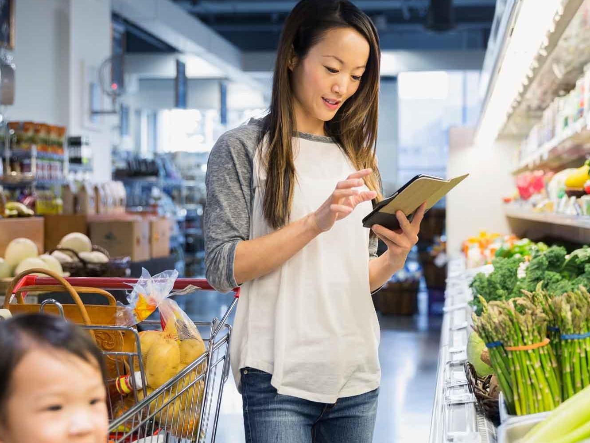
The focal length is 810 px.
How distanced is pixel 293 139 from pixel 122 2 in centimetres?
910

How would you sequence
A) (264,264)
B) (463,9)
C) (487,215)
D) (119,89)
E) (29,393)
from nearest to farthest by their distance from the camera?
1. (29,393)
2. (264,264)
3. (487,215)
4. (119,89)
5. (463,9)

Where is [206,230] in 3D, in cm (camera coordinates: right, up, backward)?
(-19, -2, -170)

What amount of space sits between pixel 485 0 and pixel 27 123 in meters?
9.82

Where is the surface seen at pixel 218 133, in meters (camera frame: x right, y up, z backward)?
(-1.67, 1.93, -17.61)

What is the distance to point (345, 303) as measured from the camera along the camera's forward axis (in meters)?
1.70

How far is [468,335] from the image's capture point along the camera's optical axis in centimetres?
299

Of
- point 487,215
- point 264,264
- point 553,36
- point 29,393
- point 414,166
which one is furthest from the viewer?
point 414,166

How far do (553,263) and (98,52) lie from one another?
8.31 meters

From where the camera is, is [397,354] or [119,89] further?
[119,89]

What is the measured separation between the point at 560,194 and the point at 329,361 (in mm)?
2669

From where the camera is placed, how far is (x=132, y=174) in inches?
454

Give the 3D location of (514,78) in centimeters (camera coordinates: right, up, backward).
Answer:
(109, 71, -403)

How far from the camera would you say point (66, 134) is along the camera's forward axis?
29.6ft

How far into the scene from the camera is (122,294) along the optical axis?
4.87 meters

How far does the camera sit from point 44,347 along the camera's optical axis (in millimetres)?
1099

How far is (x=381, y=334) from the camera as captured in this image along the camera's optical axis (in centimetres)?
862

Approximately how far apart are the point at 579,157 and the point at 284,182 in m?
4.18

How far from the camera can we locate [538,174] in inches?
208

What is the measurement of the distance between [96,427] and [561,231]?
17.5 feet

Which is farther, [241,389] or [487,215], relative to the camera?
[487,215]

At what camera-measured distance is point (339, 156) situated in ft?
5.98

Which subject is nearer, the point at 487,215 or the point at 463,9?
the point at 487,215
